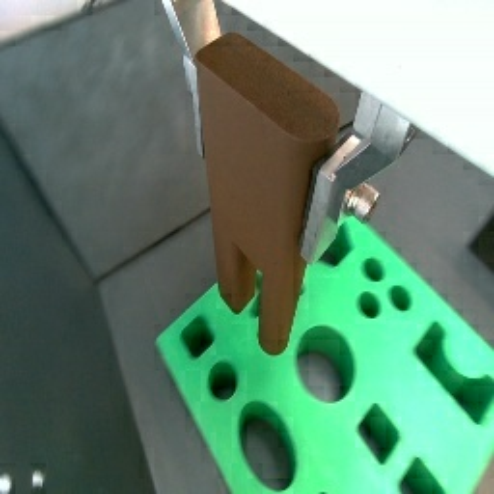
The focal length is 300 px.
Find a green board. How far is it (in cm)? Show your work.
Position in the image: (413, 410)
Edge pixels: (213, 453), (468, 326)
Apparent span = √((468 − 213)² + (453 − 326)²) = 285 px
Actual span ≈ 24.3 cm
Depth = focal length × actual span ÷ apparent span = 300 × 24.3 ÷ 285 = 25.6 cm
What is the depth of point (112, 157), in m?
0.36
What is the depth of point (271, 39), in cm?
41.1
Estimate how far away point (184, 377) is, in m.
0.27
